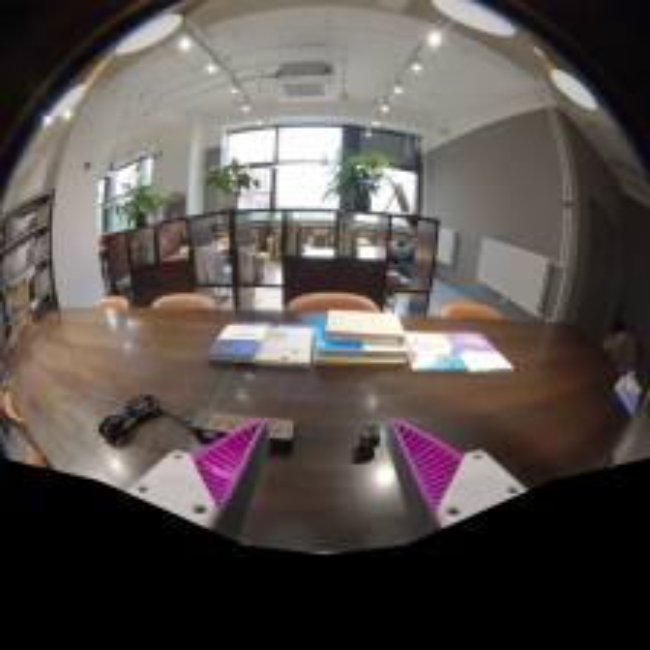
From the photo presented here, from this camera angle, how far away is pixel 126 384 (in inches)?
21.75

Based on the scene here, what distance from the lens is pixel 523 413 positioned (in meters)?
0.496

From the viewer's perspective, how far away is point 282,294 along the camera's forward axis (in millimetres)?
1895

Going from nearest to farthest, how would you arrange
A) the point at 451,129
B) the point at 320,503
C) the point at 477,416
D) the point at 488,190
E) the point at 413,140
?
the point at 320,503 → the point at 477,416 → the point at 488,190 → the point at 451,129 → the point at 413,140

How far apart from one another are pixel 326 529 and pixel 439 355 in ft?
2.082

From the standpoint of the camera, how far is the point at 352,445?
46.3cm

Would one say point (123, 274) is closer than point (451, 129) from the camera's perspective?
Yes

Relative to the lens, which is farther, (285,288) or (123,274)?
(123,274)

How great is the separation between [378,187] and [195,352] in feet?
5.501

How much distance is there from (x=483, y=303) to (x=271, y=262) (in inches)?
154.09

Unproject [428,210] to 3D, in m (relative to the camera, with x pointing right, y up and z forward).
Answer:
(2.555, 2.840, 5.519)

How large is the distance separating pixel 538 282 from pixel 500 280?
0.833m

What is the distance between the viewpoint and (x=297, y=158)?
535.3 cm

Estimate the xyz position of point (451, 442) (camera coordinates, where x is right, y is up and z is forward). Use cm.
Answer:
(27.0, -25.4, 45.3)

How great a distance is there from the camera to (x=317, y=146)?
17.102 ft

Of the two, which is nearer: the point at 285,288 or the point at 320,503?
the point at 320,503

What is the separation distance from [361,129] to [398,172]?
1.531 metres

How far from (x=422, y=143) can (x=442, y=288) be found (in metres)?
3.968

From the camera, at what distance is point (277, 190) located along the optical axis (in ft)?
18.736

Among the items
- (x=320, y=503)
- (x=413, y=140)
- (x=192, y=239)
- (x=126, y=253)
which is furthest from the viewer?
(x=413, y=140)

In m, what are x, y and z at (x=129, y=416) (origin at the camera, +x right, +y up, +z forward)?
(-0.465, -0.218, 0.430)

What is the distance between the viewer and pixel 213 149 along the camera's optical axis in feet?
16.438

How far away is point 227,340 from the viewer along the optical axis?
768mm
